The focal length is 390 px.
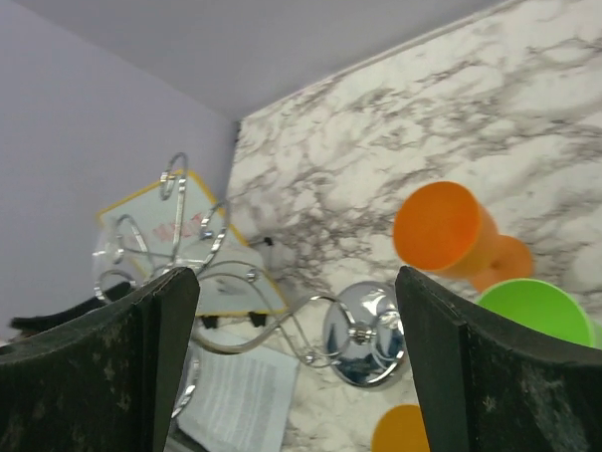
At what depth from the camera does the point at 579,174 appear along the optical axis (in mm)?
417

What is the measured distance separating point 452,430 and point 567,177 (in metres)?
0.437

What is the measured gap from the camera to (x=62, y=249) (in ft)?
2.375

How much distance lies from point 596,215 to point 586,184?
3.7cm

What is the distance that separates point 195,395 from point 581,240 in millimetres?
707

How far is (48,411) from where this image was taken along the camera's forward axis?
6.6 centimetres

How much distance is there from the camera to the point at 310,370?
59.7 centimetres

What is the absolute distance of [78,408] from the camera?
0.075 m

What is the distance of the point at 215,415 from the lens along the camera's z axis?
715 millimetres

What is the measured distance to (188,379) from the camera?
80.6 cm

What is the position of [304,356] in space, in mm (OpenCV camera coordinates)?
(6, 206, 613)

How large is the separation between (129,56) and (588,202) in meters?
0.849

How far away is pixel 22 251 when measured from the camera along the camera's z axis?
68.0 centimetres

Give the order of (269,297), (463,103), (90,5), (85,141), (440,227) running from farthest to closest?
1. (85,141)
2. (90,5)
3. (269,297)
4. (463,103)
5. (440,227)

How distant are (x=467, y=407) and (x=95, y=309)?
0.445 metres

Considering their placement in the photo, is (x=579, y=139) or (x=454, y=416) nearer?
(x=454, y=416)

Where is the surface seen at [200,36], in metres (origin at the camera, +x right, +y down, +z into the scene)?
(-0.188, -0.355, 0.730)

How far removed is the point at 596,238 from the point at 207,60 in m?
0.730

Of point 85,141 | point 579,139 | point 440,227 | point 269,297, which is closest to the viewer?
point 440,227

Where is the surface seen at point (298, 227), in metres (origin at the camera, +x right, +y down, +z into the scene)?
(-0.005, 0.003, 0.713)

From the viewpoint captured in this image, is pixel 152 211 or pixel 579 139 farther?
pixel 152 211

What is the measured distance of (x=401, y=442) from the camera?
314mm

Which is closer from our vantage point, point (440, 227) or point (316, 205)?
point (440, 227)
